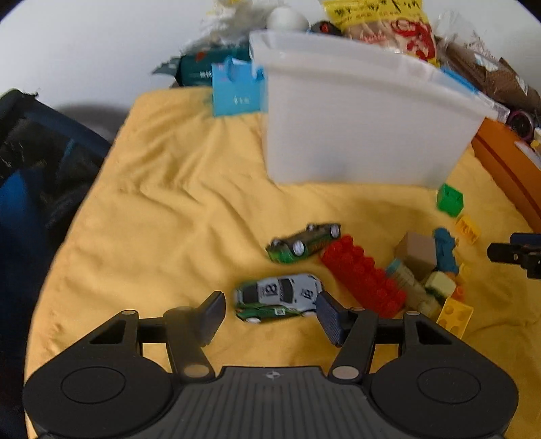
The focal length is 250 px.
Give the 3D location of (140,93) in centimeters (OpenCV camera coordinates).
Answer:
(-39.7, -44.5, 59.6)

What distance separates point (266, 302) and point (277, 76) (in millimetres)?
168

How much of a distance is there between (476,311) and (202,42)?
661 millimetres

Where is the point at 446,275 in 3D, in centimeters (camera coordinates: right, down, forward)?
(14.6, 3.0, 17.2)

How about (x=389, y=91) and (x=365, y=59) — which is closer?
(x=389, y=91)

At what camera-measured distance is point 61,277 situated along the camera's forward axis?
0.535 ft

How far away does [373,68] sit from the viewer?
14.8 cm

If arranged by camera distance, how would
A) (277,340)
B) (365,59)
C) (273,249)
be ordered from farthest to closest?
(365,59)
(273,249)
(277,340)

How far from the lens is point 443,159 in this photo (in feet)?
0.79

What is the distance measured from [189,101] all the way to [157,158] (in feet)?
0.49

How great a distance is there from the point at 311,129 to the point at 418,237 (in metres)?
0.14

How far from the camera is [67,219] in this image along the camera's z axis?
1.323 ft

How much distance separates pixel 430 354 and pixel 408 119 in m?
0.22

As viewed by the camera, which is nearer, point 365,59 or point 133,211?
point 133,211

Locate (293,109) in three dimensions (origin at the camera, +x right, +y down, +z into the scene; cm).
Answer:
(1.9, -10.9, 19.0)

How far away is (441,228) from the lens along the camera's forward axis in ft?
0.71

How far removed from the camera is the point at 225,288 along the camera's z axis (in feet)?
0.60

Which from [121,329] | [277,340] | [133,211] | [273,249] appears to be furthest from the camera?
[133,211]

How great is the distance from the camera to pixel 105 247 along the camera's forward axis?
187mm

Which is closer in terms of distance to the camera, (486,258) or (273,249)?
(273,249)

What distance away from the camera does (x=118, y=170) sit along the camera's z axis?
0.24 m

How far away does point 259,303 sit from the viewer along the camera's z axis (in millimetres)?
164

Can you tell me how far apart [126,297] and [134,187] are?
0.12m
